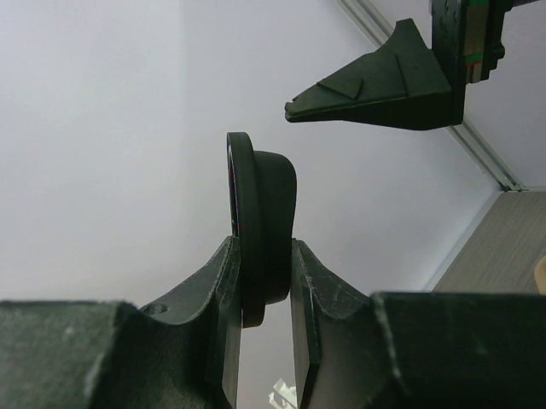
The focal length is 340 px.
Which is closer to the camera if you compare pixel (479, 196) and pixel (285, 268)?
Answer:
The nearer one is pixel (285, 268).
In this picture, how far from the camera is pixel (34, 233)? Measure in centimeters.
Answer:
51 cm from the camera.
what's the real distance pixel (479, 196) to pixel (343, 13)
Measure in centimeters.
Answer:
It comes to 47 cm.
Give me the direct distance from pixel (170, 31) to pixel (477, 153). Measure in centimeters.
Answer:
Roughly 64 cm.
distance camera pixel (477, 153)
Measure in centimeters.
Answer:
69 cm.
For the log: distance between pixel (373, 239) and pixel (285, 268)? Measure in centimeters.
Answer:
About 56 cm.
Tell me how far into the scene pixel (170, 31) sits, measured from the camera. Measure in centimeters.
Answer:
It's 55 cm away.
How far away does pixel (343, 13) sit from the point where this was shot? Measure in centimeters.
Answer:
Maybe 63 cm.
